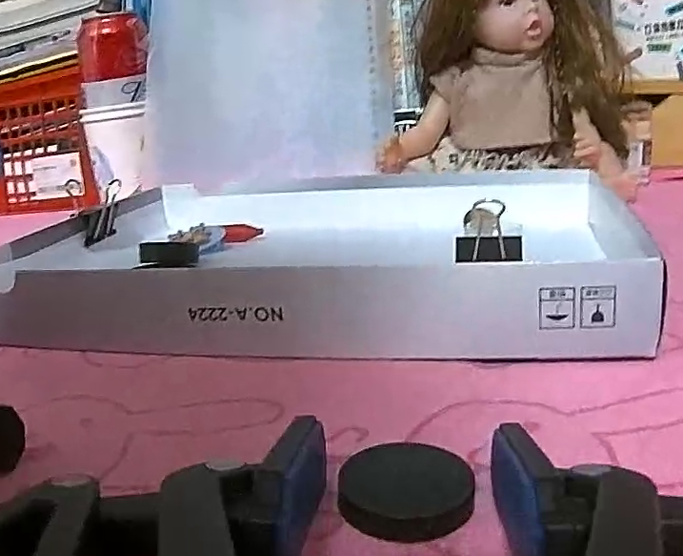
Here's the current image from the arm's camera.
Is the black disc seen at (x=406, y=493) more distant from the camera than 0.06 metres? yes
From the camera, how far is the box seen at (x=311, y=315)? The box seen at (x=311, y=315) sits 0.255 metres from the camera.
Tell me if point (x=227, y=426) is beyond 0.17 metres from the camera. yes
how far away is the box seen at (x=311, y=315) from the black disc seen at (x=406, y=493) The black disc seen at (x=406, y=493) and the box seen at (x=311, y=315) are 0.110 metres apart.
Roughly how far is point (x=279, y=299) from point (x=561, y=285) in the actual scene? A straight line from point (x=279, y=299) to point (x=561, y=285) would be 0.099 metres long.
